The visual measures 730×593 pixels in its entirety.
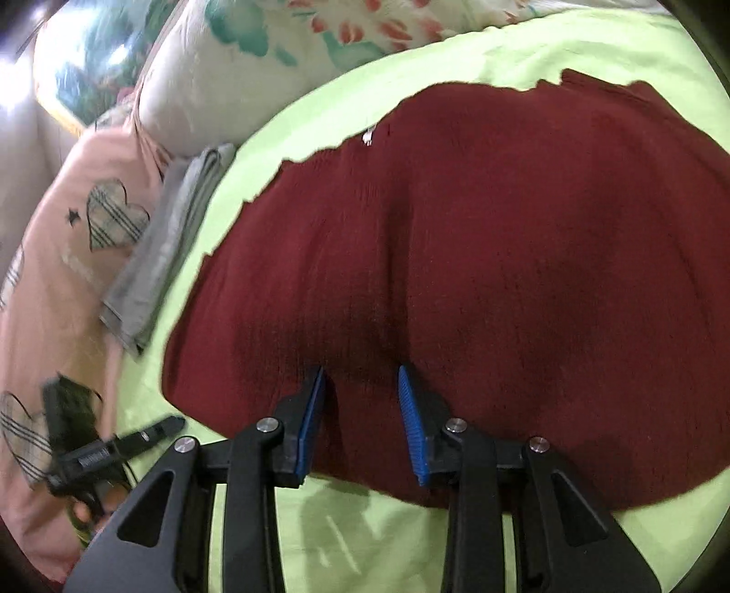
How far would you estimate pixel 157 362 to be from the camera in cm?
33.6

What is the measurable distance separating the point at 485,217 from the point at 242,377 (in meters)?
0.165

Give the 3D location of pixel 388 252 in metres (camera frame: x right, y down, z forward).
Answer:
(0.013, -0.023, 0.135)

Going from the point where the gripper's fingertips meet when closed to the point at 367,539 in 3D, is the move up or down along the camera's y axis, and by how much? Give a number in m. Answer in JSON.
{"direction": "down", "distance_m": 0.071}

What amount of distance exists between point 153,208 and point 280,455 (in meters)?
0.806

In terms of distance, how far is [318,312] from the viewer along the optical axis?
0.455 ft

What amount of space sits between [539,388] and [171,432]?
0.961 feet

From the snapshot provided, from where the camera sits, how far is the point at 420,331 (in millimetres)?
116

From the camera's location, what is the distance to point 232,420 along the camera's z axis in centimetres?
15.7

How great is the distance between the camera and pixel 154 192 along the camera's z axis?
22.62 inches

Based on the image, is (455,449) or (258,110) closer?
(455,449)

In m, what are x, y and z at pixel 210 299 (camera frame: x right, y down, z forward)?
(-0.145, 0.000, 0.242)

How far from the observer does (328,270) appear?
14.5cm

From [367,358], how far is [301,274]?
0.207 ft

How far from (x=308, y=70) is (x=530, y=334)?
50.0cm

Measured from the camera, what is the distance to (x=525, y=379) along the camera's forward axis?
0.286 feet

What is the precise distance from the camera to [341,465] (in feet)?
0.365

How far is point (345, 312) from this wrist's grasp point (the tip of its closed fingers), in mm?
32

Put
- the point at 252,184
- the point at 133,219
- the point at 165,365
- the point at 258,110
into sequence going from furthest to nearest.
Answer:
the point at 133,219
the point at 258,110
the point at 252,184
the point at 165,365

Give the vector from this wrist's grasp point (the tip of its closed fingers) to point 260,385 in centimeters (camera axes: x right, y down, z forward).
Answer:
(-6.0, 1.4, 2.1)

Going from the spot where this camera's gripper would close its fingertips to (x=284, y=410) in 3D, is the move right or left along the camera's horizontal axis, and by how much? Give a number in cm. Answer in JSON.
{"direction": "left", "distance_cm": 2.7}

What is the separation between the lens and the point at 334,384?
126mm

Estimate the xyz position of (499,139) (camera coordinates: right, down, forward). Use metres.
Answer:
(0.075, -0.086, 0.119)

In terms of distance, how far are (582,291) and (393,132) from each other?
0.156m

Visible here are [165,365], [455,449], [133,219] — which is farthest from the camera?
[133,219]

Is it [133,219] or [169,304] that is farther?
[133,219]

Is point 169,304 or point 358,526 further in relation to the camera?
point 169,304
